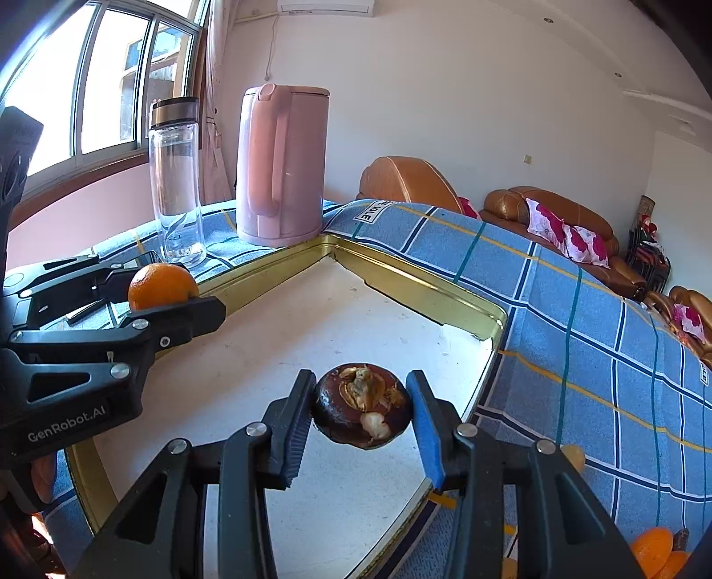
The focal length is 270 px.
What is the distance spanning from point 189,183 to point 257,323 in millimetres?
202

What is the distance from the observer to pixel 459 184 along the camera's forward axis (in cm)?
225.2

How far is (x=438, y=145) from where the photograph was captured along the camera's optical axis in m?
2.049

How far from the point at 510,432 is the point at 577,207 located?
316.0cm

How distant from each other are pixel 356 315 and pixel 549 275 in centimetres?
25.0

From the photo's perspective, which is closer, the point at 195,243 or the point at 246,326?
the point at 246,326

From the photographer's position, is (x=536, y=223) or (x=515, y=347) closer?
(x=515, y=347)

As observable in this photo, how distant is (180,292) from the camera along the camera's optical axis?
10.9 cm

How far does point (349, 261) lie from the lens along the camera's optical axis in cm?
28.5

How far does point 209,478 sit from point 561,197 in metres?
3.172

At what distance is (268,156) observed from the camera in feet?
0.818

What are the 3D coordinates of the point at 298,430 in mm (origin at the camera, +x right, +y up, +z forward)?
(-20, -41, 83)

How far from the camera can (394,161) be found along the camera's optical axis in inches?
49.49

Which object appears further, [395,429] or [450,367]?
[450,367]

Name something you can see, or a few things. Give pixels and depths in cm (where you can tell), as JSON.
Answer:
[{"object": "window", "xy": [89, 80]}, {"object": "checked blue cloth", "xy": [579, 312], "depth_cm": 24.9}, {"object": "pink kettle", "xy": [281, 165], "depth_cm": 28.6}, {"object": "glass bottle", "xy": [176, 178]}]

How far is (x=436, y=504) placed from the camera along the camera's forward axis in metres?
0.120

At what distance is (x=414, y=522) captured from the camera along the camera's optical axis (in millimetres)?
111

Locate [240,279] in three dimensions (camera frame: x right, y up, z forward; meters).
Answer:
(-0.099, 0.022, 0.213)
